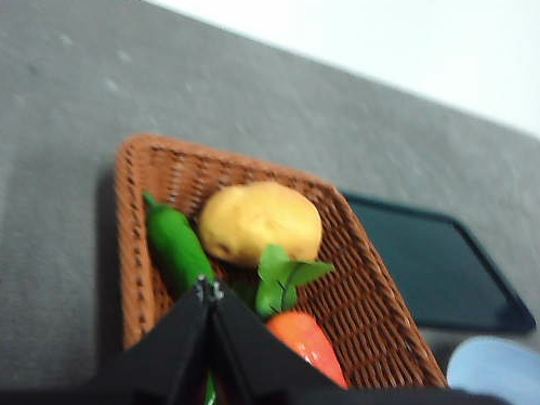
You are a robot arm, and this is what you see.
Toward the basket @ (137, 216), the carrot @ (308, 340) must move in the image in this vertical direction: up.
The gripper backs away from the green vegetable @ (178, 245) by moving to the right.
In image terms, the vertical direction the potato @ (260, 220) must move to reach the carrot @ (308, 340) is down.
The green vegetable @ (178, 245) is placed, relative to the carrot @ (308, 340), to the left in this shot.
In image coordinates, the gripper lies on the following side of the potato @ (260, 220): left.
